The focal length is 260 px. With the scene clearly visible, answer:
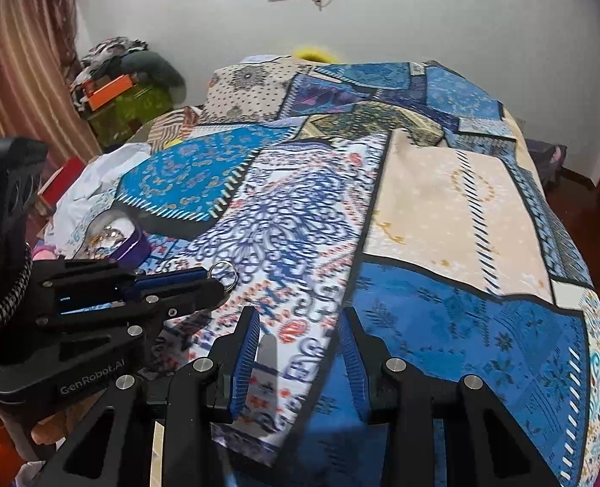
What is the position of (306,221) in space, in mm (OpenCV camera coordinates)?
(4, -16, 192)

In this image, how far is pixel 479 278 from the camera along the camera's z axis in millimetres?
157

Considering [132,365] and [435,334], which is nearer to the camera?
[132,365]

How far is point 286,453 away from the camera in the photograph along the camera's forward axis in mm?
81

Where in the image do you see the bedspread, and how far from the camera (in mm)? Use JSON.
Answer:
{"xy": [432, 224], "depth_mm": 202}

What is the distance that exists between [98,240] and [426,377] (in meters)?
0.336

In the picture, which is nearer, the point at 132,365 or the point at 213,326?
the point at 132,365

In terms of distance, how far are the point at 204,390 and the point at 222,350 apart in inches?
0.80

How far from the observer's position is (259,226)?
0.621 ft

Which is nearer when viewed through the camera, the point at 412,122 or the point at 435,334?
the point at 435,334

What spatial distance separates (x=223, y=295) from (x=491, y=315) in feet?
0.574

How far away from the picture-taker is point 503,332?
122 millimetres

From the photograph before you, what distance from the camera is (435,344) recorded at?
0.404 ft

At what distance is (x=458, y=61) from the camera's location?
94.0 cm

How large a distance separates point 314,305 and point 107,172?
0.940 m

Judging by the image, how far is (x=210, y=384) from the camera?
0.071 metres

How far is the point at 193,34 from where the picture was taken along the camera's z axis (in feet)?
3.694

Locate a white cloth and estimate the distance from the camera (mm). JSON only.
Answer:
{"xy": [91, 182], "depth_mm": 662}

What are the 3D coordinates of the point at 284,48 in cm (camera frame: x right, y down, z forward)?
(-7.7, -107.4, 116.3)
